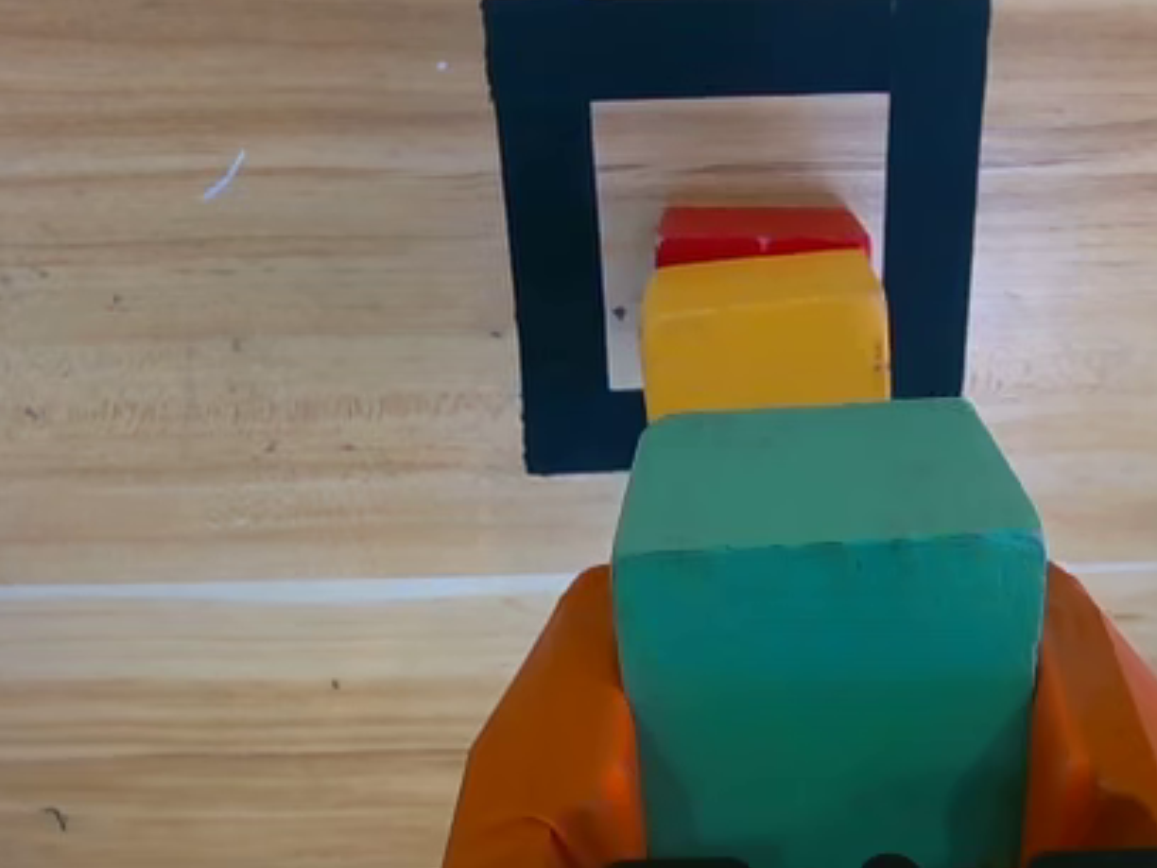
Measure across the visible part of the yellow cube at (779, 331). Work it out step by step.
True size: about 3.8 cm
Endpoints: (643, 342), (886, 323)
Size in pixels = sqrt((886 - 643)^2 + (342 - 323)^2) = 244 px
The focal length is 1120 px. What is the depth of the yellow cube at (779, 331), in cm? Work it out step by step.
Distance from the camera = focal length * true size / size in pixels = 1120 * 3.8 / 244 = 17.4 cm
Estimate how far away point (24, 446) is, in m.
0.259
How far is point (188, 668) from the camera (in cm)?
28.4
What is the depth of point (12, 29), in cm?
22.3
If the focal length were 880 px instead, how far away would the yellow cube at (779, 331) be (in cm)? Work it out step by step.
Distance from the camera = focal length * true size / size in pixels = 880 * 3.8 / 244 = 13.7 cm
